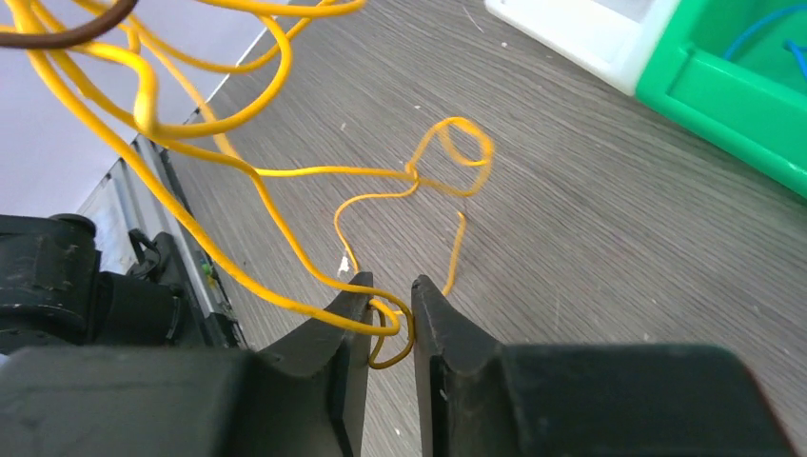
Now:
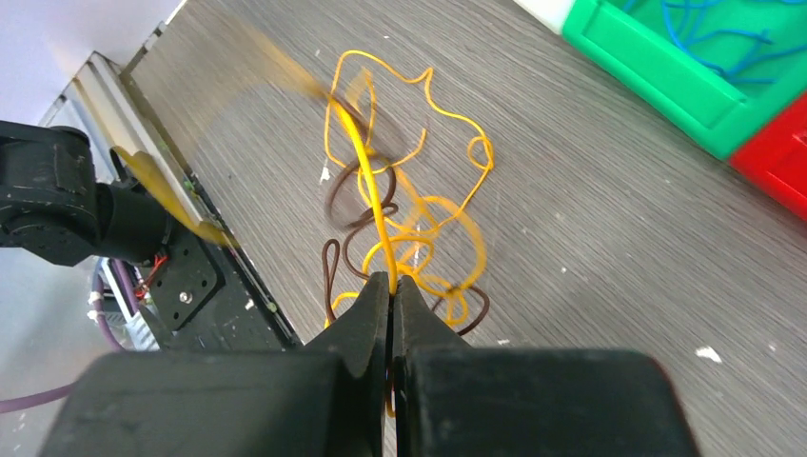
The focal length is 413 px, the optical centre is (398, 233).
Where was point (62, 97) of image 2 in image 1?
[108, 176]
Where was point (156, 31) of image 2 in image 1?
[196, 111]
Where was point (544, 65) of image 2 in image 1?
[612, 133]
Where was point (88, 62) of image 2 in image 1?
[134, 142]
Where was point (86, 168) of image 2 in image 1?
[79, 259]
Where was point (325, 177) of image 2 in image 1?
[344, 268]
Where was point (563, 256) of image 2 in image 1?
hidden
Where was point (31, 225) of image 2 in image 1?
[4, 330]
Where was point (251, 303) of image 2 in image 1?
hidden
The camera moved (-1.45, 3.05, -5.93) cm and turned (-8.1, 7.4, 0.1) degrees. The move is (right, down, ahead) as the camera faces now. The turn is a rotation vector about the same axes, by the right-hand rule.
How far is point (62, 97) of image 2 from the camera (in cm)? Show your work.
Match in image 1: (108, 176)
Lens distortion: small
Corrected for the turn = (108, 176) rotated by (8.1, -7.4, -0.1) degrees = (8, 105)
Disparity in x = 8 - 62 = -54 px
Pixels from centre = 8 - 398 = -390 px
Depth = (focal length * move right - pixels from centre * move ahead) / disparity = (413 * (-1.45) - (-390) * (-5.93)) / (-54) = (-598.85 - 2312.7) / (-54) = -2911.55 / (-54) = 53.9 cm
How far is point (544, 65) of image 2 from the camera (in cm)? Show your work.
Match in image 1: (612, 133)
Lens distortion: small
Corrected for the turn = (612, 133) rotated by (8.1, -7.4, -0.1) degrees = (556, 76)
Disparity in x = 556 - 544 = 12 px
Pixels from centre = 556 - 398 = 158 px
Depth = (focal length * move right - pixels from centre * move ahead) / disparity = (413 * (-1.45) - 158 * (-5.93)) / 12 = (-598.85 - (-936.94)) / 12 = 338.09 / 12 = 28.2 cm
